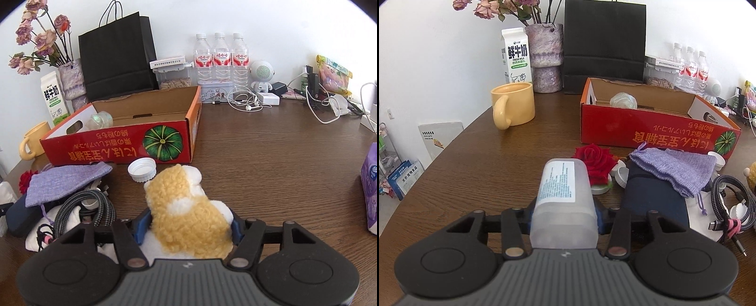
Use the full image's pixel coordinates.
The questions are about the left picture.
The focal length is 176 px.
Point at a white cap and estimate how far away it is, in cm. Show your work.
Position in the image: (142, 169)
Edges: (130, 175), (155, 163)
Size in the image = sqrt((155 - 130)^2 + (175 - 163)^2) = 28 px
Physical size: about 3.9 cm
Distance from the camera = focal length * physical size / size in the image = 176 * 3.9 / 28 = 24.5 cm
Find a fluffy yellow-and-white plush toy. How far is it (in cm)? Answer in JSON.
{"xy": [186, 212], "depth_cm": 11.1}
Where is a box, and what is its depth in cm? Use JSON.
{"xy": [118, 148], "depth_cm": 26.0}
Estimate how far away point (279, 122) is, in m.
0.360
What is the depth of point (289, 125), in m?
0.343
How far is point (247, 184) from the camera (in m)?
0.218
